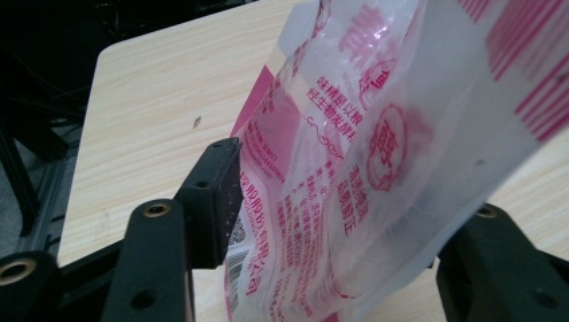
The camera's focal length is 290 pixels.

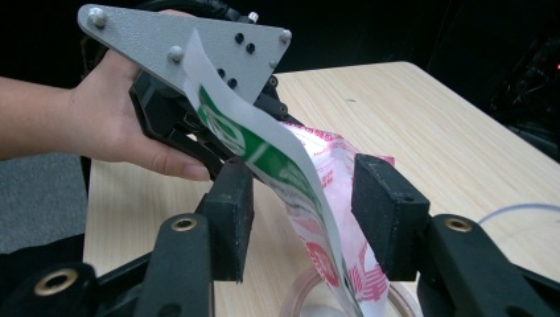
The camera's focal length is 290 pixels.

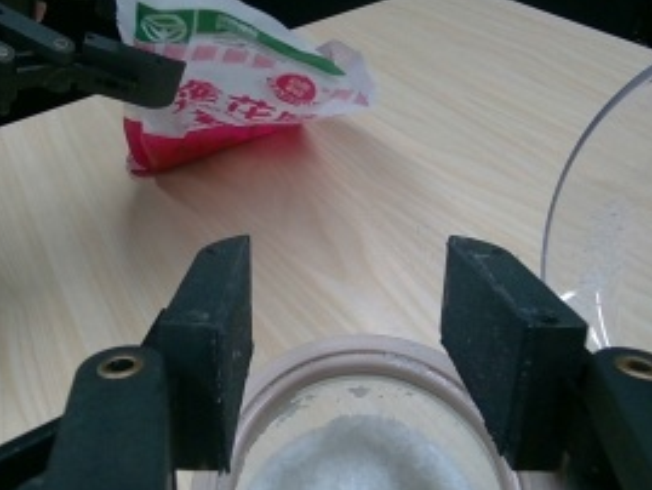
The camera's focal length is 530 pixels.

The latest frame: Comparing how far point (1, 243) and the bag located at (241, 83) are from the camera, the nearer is the bag located at (241, 83).
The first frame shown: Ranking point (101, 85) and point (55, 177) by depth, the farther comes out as point (55, 177).
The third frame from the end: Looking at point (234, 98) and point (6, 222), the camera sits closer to point (234, 98).
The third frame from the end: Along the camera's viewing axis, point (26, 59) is 102.2 centimeters out.
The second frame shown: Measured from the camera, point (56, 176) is 109.0 centimeters away.
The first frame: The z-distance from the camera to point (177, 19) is 145.2 centimeters.
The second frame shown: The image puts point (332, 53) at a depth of 141.4 centimeters.
